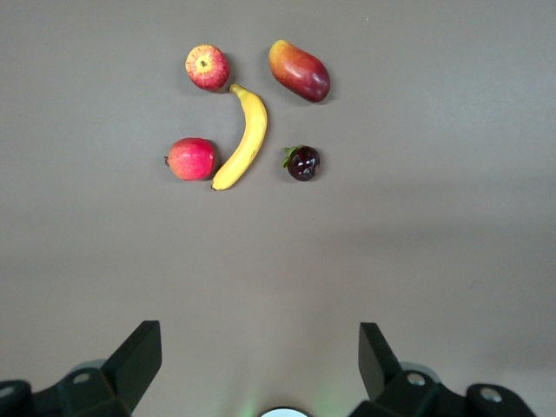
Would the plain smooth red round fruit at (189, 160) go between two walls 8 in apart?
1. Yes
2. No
1
